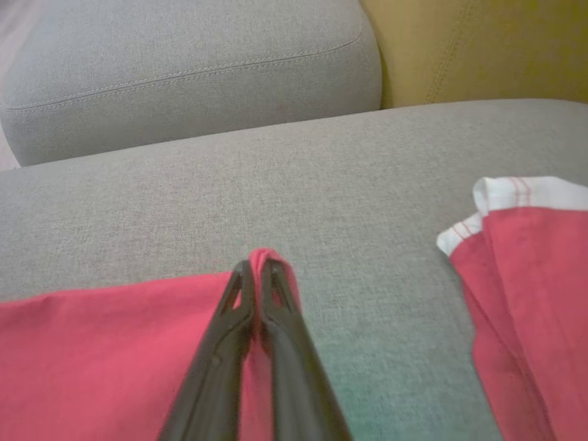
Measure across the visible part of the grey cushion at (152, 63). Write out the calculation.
Physical size ≈ 51.3 cm
Edge pixels: (3, 88), (370, 29)
Apparent size = √((370 - 3)² + (88 - 29)²) = 372 px
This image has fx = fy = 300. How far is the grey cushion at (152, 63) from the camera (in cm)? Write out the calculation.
Depth = focal length · physical size / apparent size = 300 · 51.3 / 372 = 41.4 cm
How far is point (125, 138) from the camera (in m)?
0.41
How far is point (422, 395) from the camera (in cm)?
13.5
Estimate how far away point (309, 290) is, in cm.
16.5
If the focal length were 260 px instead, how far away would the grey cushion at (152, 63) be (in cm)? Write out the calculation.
Depth = focal length · physical size / apparent size = 260 · 51.3 / 372 = 35.9 cm
